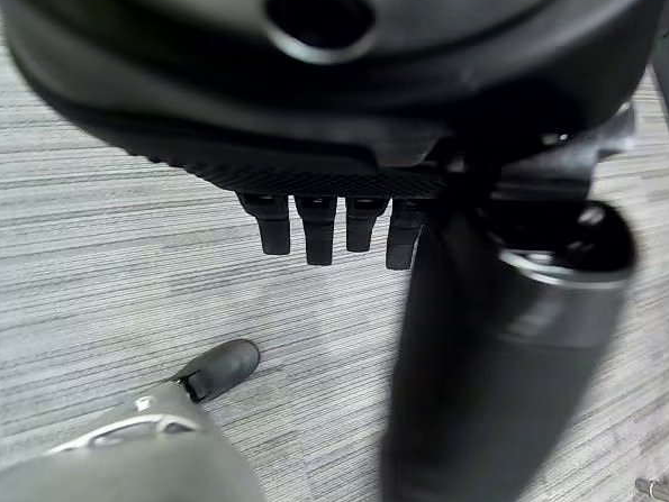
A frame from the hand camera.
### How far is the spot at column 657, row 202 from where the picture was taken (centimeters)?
The spot at column 657, row 202 sits about 101.4 cm away.

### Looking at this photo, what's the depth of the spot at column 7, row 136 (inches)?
Roughly 20.7 in from the viewpoint.

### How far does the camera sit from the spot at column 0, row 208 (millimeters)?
The depth is 510 mm.

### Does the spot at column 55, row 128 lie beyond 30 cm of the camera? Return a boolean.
true

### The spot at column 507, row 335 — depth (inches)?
It's 2.6 in away.

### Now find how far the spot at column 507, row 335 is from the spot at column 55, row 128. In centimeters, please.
My estimate is 69.3 cm.

